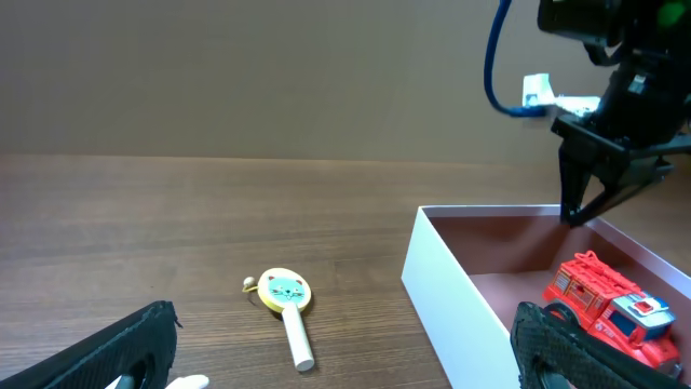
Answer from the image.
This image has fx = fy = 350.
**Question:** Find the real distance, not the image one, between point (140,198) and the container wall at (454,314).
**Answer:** approx. 0.403 m

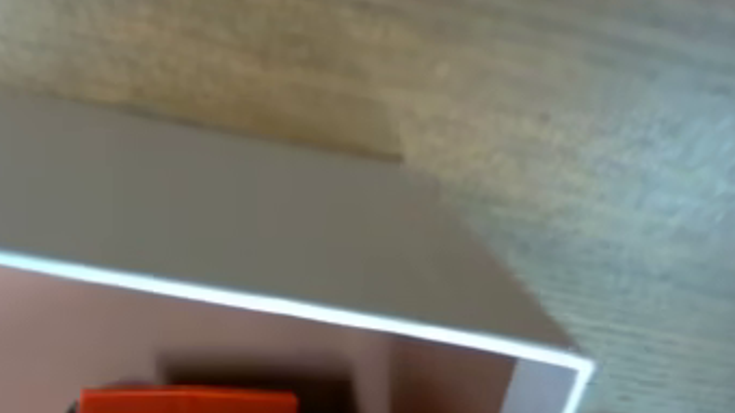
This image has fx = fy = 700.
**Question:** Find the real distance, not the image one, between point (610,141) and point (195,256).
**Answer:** approx. 0.130 m

